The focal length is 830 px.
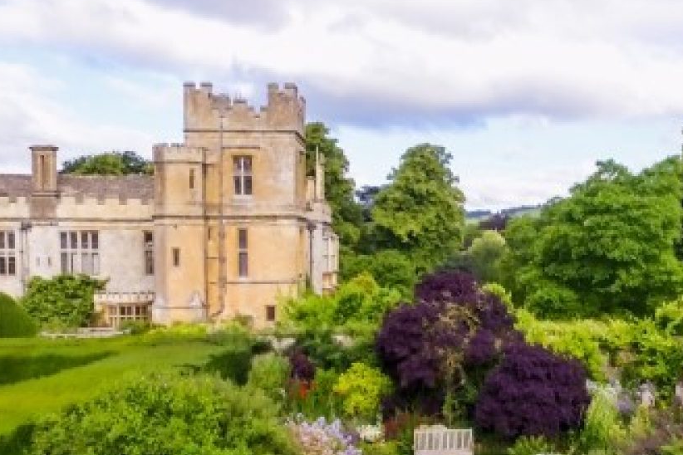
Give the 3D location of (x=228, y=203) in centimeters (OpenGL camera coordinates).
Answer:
(-394, 83, -2988)

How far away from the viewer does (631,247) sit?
23875 mm

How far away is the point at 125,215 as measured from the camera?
102 ft

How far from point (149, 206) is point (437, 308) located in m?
18.5

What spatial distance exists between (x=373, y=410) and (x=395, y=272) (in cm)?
2585

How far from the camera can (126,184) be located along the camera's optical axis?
31.7 metres

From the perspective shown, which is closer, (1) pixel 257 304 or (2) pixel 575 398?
(2) pixel 575 398

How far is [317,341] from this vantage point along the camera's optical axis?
1733 centimetres

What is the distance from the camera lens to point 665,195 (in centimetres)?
2521

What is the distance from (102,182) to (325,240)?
31.5ft

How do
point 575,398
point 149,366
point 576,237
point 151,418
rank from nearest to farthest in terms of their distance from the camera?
1. point 151,418
2. point 149,366
3. point 575,398
4. point 576,237

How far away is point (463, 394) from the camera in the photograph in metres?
14.9

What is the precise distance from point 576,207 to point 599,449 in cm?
1498

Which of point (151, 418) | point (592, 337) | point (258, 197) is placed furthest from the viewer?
point (258, 197)

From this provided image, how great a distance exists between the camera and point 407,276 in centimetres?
4106

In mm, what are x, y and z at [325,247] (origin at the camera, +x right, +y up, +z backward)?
(-676, -915, -36439)

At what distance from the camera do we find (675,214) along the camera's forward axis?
24722mm

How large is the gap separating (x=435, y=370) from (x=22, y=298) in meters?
20.7

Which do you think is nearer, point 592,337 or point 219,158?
point 592,337

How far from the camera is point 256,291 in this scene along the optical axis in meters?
29.8

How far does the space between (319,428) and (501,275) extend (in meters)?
33.5

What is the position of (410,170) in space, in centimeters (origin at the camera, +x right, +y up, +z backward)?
(374, 301, -4431)

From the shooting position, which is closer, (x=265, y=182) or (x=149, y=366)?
(x=149, y=366)
